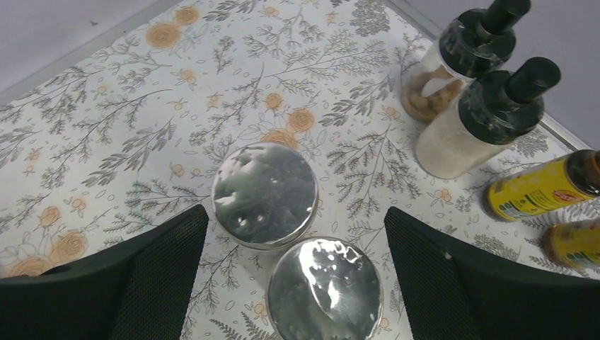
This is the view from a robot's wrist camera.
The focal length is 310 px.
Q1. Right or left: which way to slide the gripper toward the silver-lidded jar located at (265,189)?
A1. For the silver-lidded jar located at (265,189), it's left.

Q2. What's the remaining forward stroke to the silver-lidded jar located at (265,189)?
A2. It's 0.014 m.

